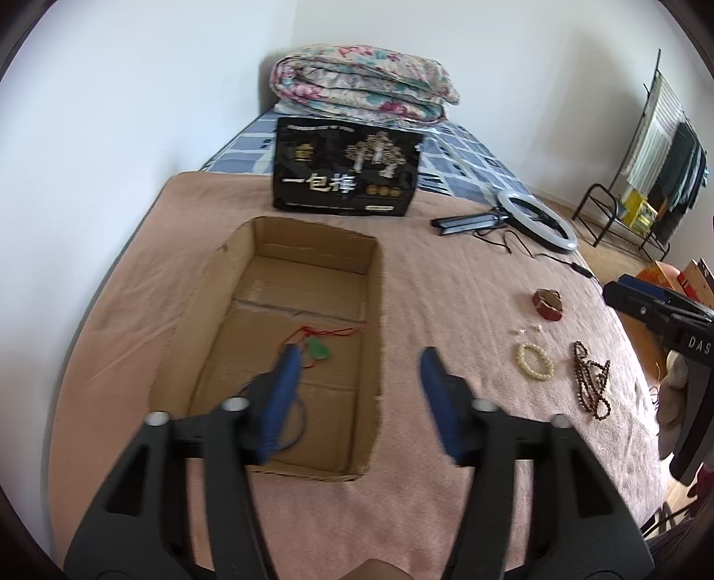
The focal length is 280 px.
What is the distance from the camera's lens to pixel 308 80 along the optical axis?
0.817 metres

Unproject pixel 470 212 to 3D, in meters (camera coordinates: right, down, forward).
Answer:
(0.233, -0.144, 0.528)

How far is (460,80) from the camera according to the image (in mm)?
1159

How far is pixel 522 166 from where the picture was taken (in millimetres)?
1540

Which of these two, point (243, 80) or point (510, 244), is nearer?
point (510, 244)

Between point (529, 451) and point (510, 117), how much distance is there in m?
1.863

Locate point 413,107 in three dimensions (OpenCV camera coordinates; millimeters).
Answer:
(218, -692, 925)

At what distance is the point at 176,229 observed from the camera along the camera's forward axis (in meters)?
0.360

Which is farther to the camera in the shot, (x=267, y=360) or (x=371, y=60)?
(x=371, y=60)

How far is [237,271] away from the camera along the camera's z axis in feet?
0.995

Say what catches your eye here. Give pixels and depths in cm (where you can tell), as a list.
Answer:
- red cord [319,350]
- metal rack [616,205]
- open cardboard box [374,312]
- ring light [535,218]
- black printed bag [348,170]: 40.2 cm
- folded floral quilt [362,80]: 83.8 cm

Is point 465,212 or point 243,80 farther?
point 243,80

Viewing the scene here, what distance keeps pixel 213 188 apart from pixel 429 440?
1.691ft

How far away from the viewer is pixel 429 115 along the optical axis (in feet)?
3.109

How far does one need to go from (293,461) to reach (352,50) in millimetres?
1138

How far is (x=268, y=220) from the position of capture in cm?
31.6

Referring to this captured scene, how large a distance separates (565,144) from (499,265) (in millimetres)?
1797

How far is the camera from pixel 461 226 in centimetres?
46.9
